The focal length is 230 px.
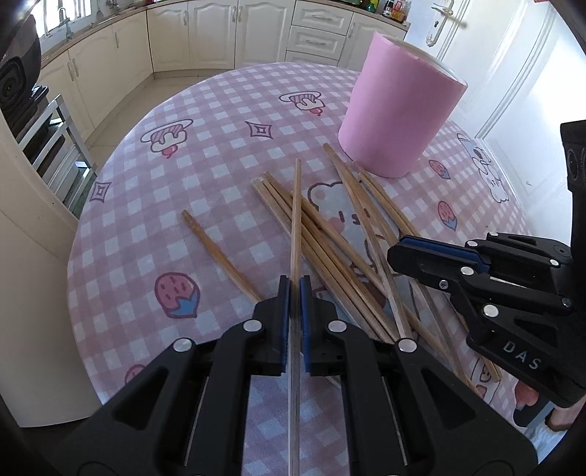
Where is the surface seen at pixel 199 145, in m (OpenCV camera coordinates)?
(-0.081, -0.068, 0.171)

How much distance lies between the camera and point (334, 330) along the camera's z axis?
7.5cm

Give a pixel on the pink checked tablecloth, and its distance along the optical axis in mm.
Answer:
(219, 109), 200 mm

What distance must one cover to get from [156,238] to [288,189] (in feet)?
0.32

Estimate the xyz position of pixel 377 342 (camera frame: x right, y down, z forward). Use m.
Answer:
(0.031, 0.043, 0.072)

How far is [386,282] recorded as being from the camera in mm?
135

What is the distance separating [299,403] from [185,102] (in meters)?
0.28

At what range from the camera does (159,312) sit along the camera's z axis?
0.350ft

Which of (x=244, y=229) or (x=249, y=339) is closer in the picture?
(x=249, y=339)

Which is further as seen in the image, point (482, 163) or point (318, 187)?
point (482, 163)

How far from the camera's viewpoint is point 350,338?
0.07 m

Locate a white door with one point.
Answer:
[505,73]

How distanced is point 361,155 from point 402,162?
0.04m

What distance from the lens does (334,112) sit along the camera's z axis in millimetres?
225

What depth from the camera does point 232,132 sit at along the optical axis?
0.18 metres

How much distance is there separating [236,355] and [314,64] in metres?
0.38

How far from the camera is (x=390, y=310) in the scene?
130 millimetres

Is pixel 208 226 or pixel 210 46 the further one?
pixel 210 46

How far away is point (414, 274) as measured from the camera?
0.11 m

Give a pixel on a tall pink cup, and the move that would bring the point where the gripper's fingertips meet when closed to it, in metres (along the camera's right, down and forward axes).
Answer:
(399, 106), offset (0.072, -0.117, -0.001)
